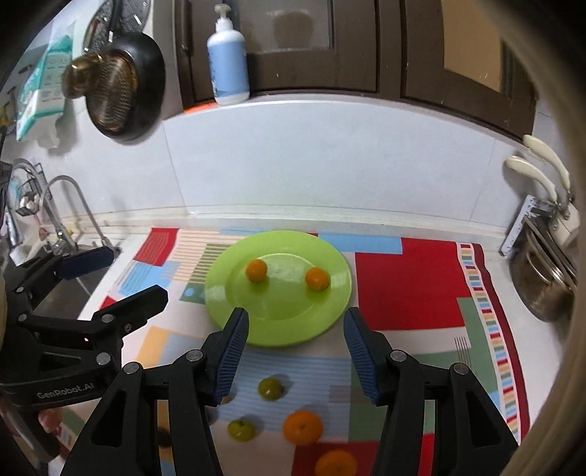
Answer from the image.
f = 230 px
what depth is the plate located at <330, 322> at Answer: 0.270 m
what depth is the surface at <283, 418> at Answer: 0.198 m
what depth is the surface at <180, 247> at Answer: 0.412 m
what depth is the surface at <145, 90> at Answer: 0.226 m
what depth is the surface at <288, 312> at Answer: 0.299 m
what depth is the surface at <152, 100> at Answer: 0.249 m
